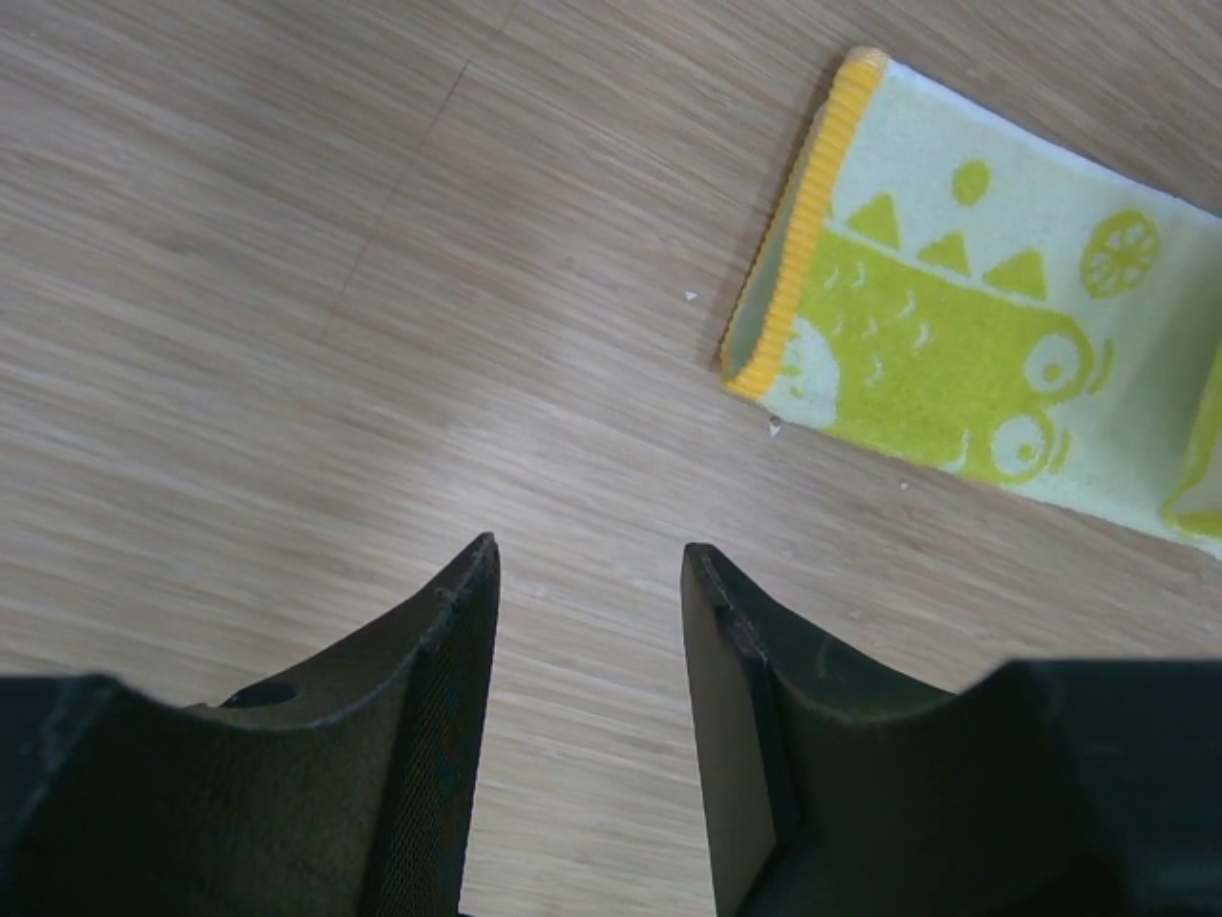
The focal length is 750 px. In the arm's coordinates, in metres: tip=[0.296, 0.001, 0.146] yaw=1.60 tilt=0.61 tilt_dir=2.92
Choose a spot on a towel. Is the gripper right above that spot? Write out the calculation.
Towel: at (974, 304)
Where the gripper would land: (535, 410)
Gap right in the image: about 0.171 m
Gap up in the image: about 0.037 m
Image right, in the arm's axes = (cos(yaw), sin(yaw)) = (cos(1.60), sin(1.60)) = (-0.029, 1.000)
Image up, in the arm's axes = (-sin(yaw), cos(yaw)) = (-1.000, -0.029)
Move = gap right * image right + gap up * image up = 0.171 * (-0.029, 1.000) + 0.037 * (-1.000, -0.029) = (-0.042, 0.170) m
New position = tip + move = (0.296, 0.001) + (-0.042, 0.170) = (0.254, 0.171) m
Length of the move = sqrt((-0.042)^2 + 0.170^2) = 0.175 m
Lined up (within 0.02 m)? 0.175 >= 0.02, so no
